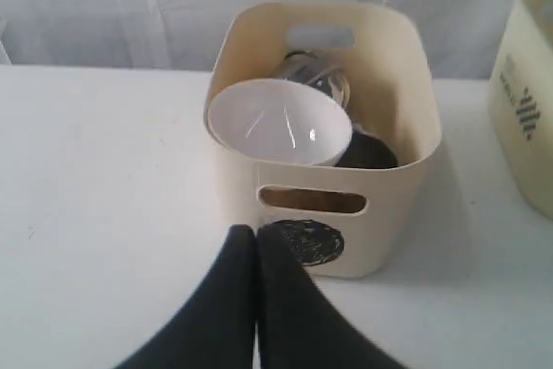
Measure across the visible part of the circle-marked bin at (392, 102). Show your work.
Actual span ≈ 27.5 cm
Opposite edges: (320, 274), (323, 5)
Span in the image = √((323 − 320)² + (274 − 5)²) = 269 px
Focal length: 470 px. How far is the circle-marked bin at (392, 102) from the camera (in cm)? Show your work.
Distance from the camera = focal length × actual span / span in the image = 470 × 27.5 / 269 = 48.0 cm
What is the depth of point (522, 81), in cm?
49.1
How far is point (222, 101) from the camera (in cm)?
37.9
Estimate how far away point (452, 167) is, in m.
0.541
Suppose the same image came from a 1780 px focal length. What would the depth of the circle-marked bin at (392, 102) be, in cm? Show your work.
Distance from the camera = focal length × actual span / span in the image = 1780 × 27.5 / 269 = 182.0 cm
